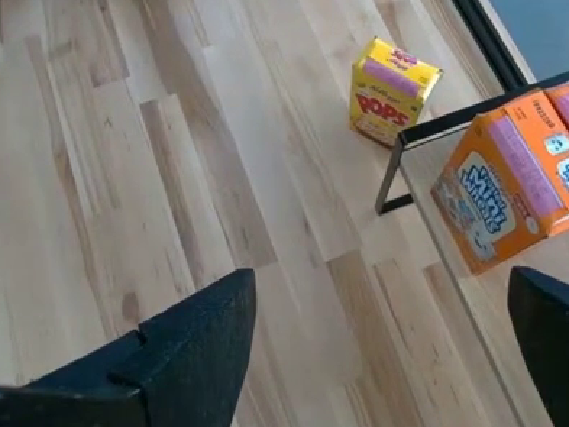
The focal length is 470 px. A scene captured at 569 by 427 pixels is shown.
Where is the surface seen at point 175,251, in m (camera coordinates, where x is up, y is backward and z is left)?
(-0.039, -0.509, 0.111)

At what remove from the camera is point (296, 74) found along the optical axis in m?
0.56

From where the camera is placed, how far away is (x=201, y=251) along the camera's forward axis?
0.51 meters

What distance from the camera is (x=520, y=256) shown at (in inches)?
12.98

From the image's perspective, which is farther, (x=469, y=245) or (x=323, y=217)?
(x=323, y=217)

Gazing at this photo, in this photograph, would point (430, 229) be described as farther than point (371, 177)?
No

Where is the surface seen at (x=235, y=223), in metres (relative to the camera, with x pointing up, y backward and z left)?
(-0.011, -0.512, 0.051)

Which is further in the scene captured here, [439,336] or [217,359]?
[439,336]

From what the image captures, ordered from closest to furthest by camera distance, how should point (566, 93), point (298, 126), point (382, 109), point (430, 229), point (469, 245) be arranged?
point (566, 93)
point (469, 245)
point (430, 229)
point (382, 109)
point (298, 126)

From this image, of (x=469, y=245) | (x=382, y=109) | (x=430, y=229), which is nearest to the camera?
(x=469, y=245)

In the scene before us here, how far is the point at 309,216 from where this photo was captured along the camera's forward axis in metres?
0.51

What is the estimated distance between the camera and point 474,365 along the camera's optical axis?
1.471ft

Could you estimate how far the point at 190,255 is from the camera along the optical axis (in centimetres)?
50.6

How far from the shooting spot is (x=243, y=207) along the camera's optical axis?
0.52 m

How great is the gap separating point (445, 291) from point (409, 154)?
0.596 ft

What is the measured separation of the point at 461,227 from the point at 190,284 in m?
0.29

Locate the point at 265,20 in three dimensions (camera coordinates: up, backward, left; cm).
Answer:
(24.0, -58.8, 2.2)

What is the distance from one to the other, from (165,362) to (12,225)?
53.6 centimetres

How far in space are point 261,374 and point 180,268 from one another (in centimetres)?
13.6

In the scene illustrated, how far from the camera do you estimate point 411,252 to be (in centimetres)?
48.7

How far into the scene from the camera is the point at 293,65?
0.57 meters

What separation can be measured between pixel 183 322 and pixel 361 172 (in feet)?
1.49

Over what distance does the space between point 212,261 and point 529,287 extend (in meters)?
0.43
